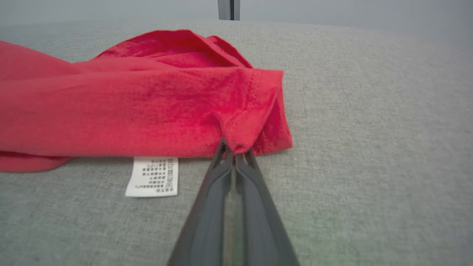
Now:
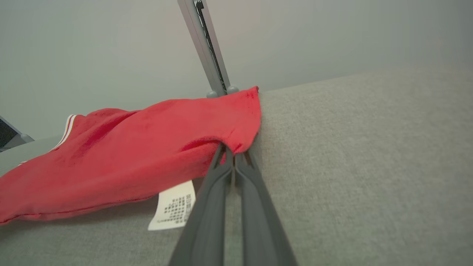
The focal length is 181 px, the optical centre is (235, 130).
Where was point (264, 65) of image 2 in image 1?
[280, 11]
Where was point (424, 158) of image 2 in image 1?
[421, 80]
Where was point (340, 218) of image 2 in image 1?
[352, 98]
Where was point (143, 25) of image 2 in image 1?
out of view
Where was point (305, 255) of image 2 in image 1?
[322, 113]
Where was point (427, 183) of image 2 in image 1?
[422, 93]
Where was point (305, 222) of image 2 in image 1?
[322, 96]
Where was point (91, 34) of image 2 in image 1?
out of view
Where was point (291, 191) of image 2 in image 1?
[312, 78]
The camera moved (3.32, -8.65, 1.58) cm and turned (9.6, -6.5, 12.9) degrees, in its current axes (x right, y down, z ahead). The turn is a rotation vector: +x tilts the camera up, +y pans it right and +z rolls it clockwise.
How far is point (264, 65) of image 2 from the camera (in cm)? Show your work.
Same point in image 1: (280, 11)
Lens distortion: small
With the camera's turn undone = (280, 11) rotated by (-9.6, 6.5, -12.9) degrees = (274, 39)
Disparity in y = 39 − 65 = -26 px
Pixels from centre = 39 − 130 = -91 px
Depth = (focal length × move down − pixels from centre × move ahead) / disparity = (181 × (-8.65) − (-91) × 1.58) / (-26) = (-1565.65 − (-143.78)) / (-26) = -1421.87 / (-26) = 54.7 cm
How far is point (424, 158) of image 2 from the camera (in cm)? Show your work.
Same point in image 1: (421, 80)
Lens distortion: too large to triangulate
Estimated depth ≈ 14.2 cm
